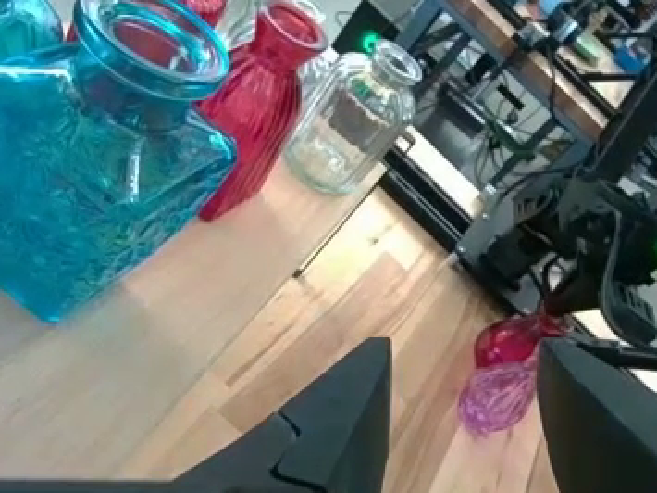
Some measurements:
end effector line-up move for the square teal bottle at pixel (91, 162): left 11.4 cm / up 2.0 cm
end effector advance needed to reach the square teal bottle at pixel (91, 162): 9.2 cm
